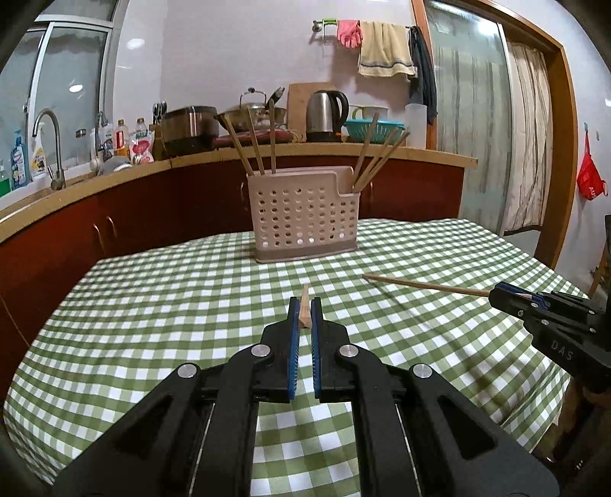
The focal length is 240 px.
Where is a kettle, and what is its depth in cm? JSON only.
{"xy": [325, 121], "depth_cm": 83.7}
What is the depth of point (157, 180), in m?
0.73
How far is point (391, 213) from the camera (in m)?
0.75
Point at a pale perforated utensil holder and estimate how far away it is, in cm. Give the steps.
Position in the image: (304, 211)
Opposite edges: (252, 218), (358, 207)
Span in the image = √((358 − 252)² + (218 − 207)²) = 107 px
True span ≈ 17.8 cm
Distance = focal length × true span ÷ span in the image = 240 × 17.8 ÷ 107 = 39.9 cm
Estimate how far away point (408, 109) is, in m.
0.88
